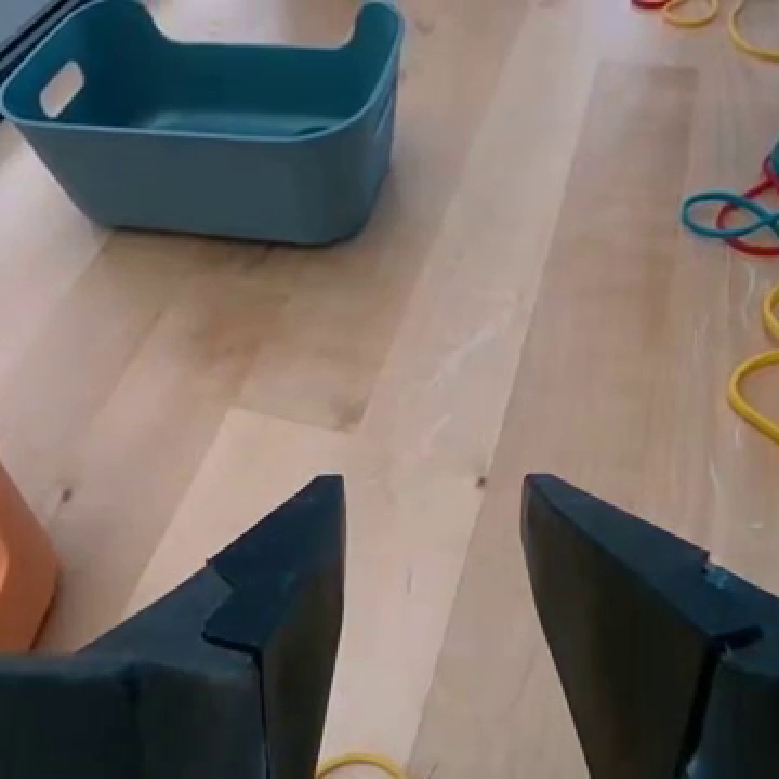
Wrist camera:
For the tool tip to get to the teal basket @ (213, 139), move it 7 centimeters to the left, 6 centimeters up and 17 centimeters forward.
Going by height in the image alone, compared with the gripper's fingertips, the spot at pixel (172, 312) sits higher.
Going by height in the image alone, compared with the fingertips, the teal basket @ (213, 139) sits higher.
